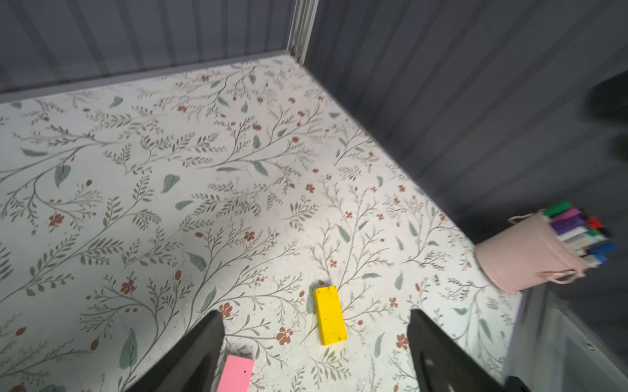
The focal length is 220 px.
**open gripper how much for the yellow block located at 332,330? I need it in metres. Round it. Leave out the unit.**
0.03

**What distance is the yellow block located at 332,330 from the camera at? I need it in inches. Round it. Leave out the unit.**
11

